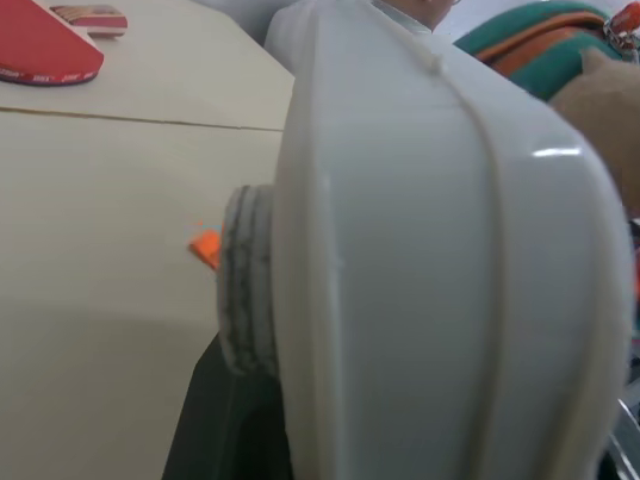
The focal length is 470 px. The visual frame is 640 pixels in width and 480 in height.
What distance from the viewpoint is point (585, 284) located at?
0.054m

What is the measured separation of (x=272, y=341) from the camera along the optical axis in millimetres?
58

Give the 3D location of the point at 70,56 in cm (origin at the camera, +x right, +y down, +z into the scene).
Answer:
(-18.3, -13.5, 33.7)

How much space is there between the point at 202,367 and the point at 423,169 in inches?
1.62

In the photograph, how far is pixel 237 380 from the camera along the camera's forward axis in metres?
0.064

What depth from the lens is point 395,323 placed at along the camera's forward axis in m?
0.053

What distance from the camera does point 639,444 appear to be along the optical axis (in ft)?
0.206

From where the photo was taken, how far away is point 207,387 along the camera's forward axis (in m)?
0.064

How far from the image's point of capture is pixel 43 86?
0.308 metres

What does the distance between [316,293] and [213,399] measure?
0.023 metres

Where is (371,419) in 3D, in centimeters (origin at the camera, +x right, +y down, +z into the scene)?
(0.6, 2.1, 5.4)

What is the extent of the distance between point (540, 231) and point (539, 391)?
0.019 meters

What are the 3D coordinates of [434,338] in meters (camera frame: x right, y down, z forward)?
(0.013, 0.011, 0.053)

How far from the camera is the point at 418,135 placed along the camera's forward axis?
0.192ft

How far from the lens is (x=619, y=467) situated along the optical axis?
0.060 m

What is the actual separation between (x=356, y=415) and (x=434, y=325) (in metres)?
0.013

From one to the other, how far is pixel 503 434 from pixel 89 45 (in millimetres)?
405

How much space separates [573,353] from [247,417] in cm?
4.0
